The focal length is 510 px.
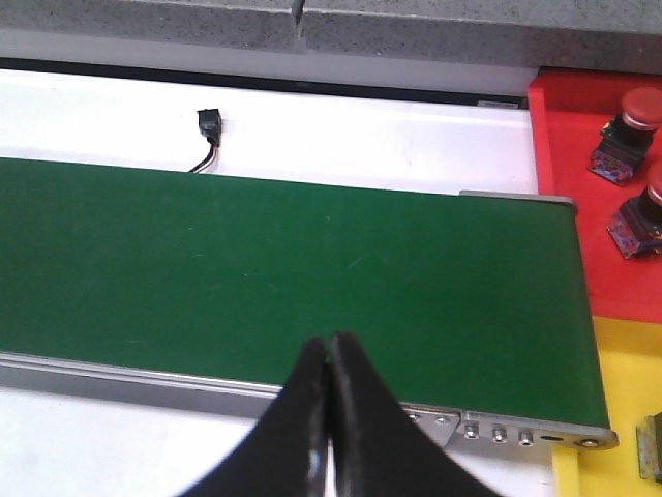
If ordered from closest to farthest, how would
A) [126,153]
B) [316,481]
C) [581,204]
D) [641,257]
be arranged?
1. [316,481]
2. [641,257]
3. [581,204]
4. [126,153]

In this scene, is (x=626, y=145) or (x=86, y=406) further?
(x=626, y=145)

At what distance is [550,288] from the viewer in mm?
310

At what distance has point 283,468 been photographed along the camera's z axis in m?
0.07

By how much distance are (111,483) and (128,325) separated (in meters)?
0.10

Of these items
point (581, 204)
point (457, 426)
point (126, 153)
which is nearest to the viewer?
point (457, 426)

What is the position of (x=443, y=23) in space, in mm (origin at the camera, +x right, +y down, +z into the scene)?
(97, -179, 430)

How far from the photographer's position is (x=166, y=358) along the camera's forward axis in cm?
29.4

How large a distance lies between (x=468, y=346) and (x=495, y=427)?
0.04 metres

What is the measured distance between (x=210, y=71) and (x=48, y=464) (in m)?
0.38

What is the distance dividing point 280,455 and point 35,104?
0.57m

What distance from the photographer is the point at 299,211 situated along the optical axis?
0.35 m

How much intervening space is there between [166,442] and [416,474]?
312 mm

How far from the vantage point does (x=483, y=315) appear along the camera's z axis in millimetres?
302

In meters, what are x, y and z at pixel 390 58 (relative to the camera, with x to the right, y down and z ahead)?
(0.058, -0.165, 0.475)

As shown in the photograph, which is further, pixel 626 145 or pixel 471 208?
pixel 626 145

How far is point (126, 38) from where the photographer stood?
0.50 metres

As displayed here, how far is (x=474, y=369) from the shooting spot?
11.17 inches

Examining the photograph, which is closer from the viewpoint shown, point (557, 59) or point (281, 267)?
point (281, 267)

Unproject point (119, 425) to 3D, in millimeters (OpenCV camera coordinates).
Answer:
(-138, 125, 341)

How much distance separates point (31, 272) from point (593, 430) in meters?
0.34

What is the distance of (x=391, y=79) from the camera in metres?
0.50

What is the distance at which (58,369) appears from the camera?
298 mm
